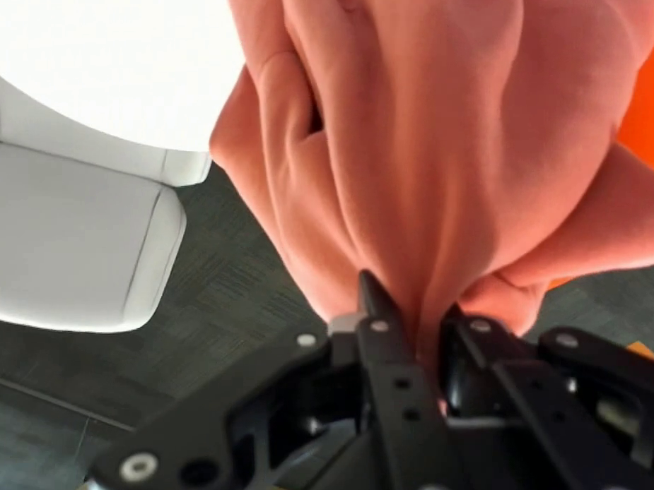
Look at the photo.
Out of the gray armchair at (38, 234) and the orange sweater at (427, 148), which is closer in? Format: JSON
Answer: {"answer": "orange sweater"}
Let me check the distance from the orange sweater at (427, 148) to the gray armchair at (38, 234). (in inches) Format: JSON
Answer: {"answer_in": 45.9}
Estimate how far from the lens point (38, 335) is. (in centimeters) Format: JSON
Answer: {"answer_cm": 227.5}
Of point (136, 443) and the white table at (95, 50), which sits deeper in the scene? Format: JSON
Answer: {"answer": "white table at (95, 50)"}
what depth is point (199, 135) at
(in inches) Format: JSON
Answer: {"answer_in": 37.2}
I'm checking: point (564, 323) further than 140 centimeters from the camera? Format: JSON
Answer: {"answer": true}
